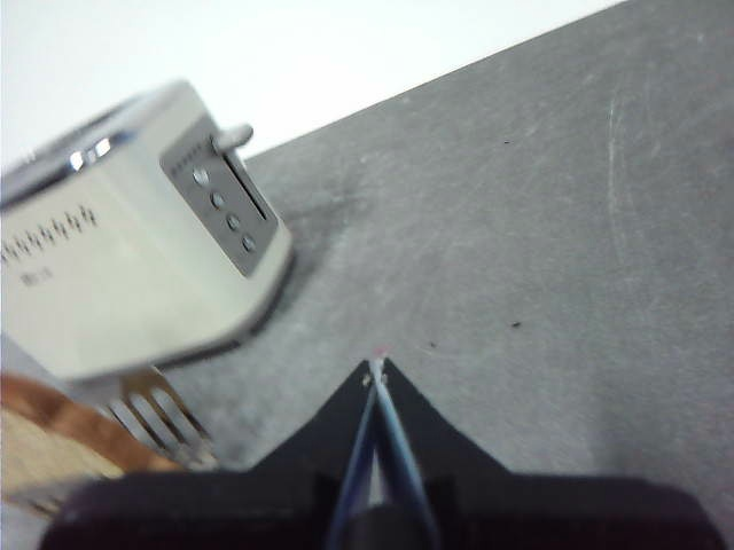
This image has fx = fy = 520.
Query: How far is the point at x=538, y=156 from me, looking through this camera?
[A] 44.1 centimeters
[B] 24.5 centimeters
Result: [A] 44.1 centimeters
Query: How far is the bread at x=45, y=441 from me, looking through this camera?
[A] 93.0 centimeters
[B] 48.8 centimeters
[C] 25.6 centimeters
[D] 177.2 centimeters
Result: [C] 25.6 centimeters
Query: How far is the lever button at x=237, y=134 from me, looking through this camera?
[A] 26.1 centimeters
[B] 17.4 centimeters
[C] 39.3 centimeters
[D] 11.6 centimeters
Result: [C] 39.3 centimeters
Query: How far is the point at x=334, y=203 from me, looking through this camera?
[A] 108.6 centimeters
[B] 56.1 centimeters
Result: [B] 56.1 centimeters
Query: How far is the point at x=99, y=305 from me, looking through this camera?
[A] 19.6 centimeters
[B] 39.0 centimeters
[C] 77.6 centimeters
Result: [B] 39.0 centimeters
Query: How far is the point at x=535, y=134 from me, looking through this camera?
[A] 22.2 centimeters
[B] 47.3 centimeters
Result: [B] 47.3 centimeters
